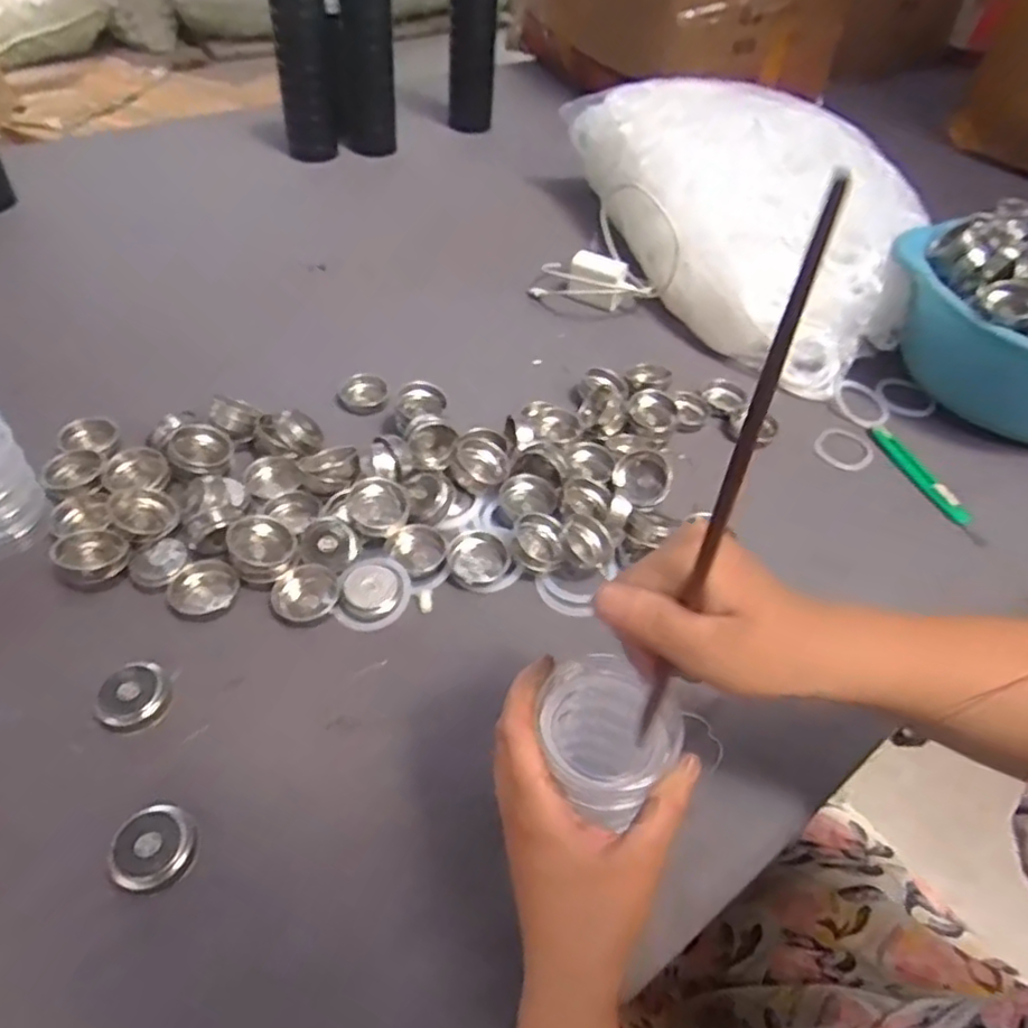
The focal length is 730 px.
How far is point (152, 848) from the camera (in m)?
0.389
